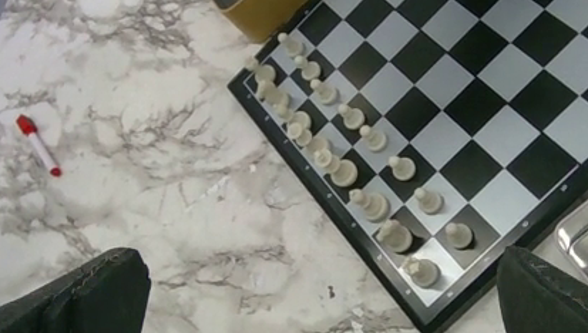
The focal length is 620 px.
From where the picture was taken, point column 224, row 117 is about 56 cm away.
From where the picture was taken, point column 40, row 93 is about 72 cm away.
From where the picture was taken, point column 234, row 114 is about 55 cm away.
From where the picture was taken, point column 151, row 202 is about 57 cm away.
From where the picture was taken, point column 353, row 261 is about 44 cm away.
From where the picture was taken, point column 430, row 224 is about 40 cm away.
